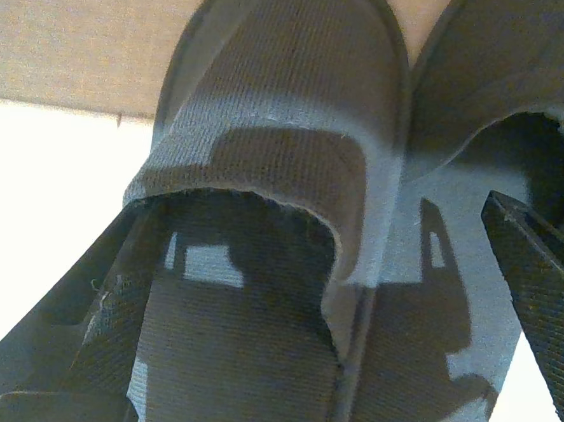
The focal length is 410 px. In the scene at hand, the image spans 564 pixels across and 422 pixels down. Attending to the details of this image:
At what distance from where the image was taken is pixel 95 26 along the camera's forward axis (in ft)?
0.68

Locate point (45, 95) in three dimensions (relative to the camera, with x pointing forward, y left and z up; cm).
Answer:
(20.0, 11.2, 5.5)

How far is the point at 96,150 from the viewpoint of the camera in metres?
0.20

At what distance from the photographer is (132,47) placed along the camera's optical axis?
0.682ft

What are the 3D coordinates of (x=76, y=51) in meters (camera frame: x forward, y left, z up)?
(0.204, 0.100, 0.078)

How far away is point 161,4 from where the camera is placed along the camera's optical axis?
0.689 ft

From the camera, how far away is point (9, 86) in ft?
0.64

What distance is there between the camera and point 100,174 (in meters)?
0.20

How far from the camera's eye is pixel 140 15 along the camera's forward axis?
0.21 metres

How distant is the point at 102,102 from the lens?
0.20 metres

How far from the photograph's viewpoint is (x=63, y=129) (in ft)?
0.65
